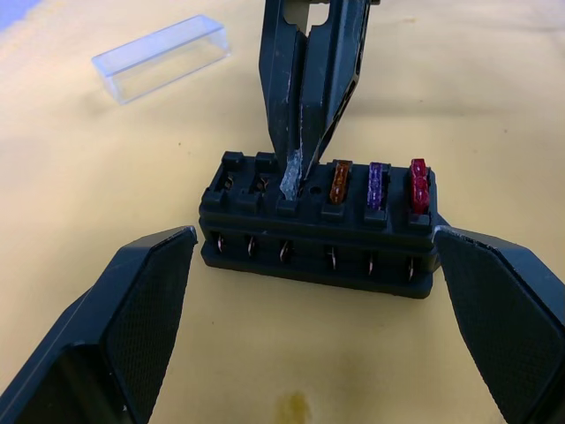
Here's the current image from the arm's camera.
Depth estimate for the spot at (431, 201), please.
125 millimeters

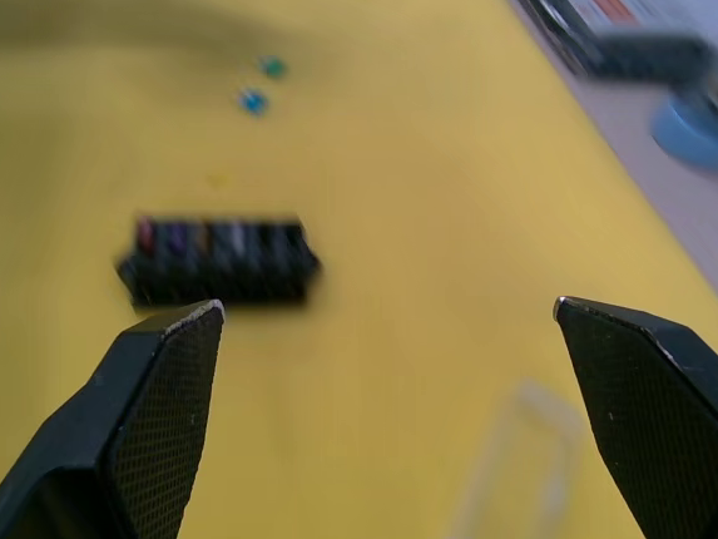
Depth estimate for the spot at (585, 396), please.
95 millimeters

